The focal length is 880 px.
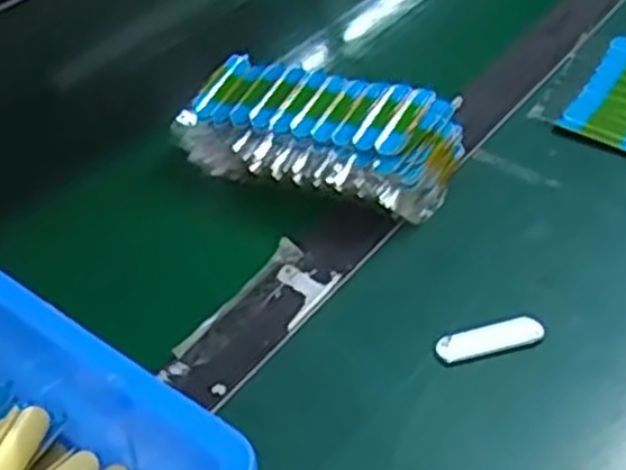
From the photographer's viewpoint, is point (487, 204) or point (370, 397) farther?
point (487, 204)

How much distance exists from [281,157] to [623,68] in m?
0.30

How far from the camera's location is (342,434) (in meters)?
0.43

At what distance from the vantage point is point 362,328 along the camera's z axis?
487mm

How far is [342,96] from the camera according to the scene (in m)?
0.57

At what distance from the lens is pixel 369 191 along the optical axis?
52.3cm

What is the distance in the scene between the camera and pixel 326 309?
0.49 m

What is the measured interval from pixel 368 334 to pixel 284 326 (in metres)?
0.05

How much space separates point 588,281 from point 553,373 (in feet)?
0.25

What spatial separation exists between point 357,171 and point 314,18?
1780 millimetres

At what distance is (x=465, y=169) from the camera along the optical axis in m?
0.59

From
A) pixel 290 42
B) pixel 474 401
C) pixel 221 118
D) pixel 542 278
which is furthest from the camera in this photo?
pixel 290 42

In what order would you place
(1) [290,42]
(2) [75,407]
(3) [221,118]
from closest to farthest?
1. (2) [75,407]
2. (3) [221,118]
3. (1) [290,42]

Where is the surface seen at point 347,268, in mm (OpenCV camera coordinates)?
(21, 20, 523)

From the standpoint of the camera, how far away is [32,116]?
1729mm

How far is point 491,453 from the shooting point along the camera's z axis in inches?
16.93

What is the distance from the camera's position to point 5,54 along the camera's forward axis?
5.484 ft

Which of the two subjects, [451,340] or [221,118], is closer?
[451,340]

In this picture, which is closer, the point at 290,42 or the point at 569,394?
the point at 569,394

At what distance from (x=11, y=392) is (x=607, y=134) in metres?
0.43

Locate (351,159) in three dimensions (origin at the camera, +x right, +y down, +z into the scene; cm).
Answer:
(2.3, -4.6, 52.9)

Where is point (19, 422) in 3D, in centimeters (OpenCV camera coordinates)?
(-12.8, 8.2, 38.3)

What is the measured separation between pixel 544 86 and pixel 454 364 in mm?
284
